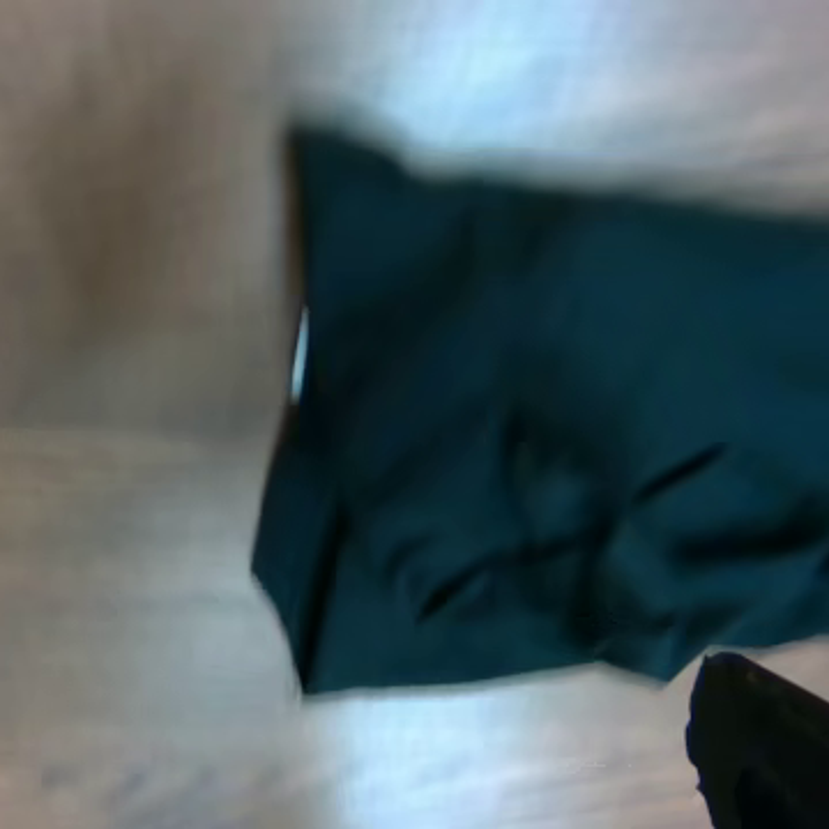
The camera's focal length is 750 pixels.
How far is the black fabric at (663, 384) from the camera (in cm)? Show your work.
True span ≈ 18.0 cm
Edges: (663, 203), (663, 675)
Span in pixels = 675 − 203 = 472 px
Depth = focal length × true span ÷ span in pixels = 750 × 18.0 ÷ 472 = 28.6 cm
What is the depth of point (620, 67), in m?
0.239
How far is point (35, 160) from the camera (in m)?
0.244
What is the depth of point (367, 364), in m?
0.266
